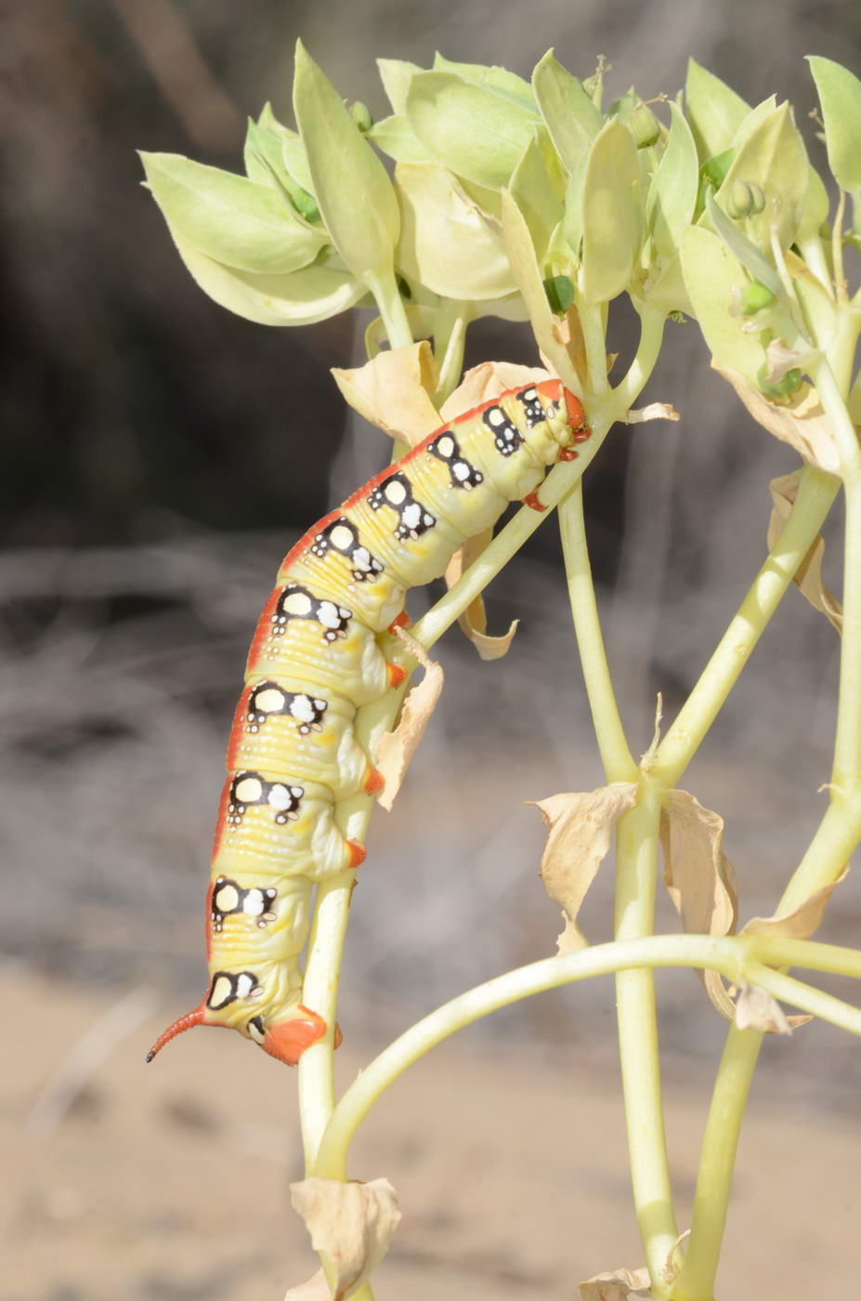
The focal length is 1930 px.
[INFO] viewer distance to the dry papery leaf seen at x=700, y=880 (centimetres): 18
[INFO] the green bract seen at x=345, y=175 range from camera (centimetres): 17
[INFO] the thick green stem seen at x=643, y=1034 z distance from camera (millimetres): 179
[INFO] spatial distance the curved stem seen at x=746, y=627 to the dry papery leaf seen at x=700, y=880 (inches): 1
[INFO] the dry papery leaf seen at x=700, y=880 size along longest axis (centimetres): 2
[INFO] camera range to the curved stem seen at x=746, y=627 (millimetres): 180
